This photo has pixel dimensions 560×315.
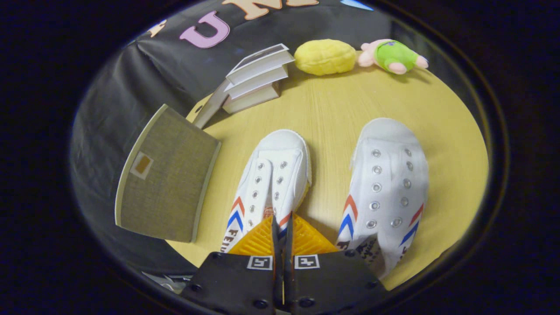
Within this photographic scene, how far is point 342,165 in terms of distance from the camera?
0.188 metres

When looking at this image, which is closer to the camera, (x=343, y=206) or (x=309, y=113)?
(x=343, y=206)

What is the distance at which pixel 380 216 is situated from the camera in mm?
92

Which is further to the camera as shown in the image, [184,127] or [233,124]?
[233,124]

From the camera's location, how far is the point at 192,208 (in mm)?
238

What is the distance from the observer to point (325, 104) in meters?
0.252

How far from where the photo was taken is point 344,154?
194 millimetres

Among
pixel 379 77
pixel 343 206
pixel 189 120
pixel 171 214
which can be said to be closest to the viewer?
pixel 343 206

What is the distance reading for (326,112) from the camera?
0.242 meters

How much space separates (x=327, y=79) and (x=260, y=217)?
0.367m

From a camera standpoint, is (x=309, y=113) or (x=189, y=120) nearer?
(x=309, y=113)

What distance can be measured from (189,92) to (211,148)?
85.3 cm

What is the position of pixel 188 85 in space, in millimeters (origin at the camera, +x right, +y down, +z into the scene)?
(-651, -614, 675)

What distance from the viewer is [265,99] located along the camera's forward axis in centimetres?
33.1

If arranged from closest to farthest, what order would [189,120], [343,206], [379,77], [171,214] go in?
[343,206], [171,214], [379,77], [189,120]

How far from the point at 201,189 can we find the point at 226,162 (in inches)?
3.53

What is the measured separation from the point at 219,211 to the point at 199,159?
0.130 meters

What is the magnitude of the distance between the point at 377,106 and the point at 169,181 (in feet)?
1.321

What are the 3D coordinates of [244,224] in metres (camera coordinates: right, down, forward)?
(-0.044, 0.080, 0.147)

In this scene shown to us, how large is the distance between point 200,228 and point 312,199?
0.243 m

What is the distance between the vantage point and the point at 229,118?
38.0 centimetres

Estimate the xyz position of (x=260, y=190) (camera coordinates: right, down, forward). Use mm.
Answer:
(-26, 35, 158)

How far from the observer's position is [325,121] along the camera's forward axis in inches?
9.19
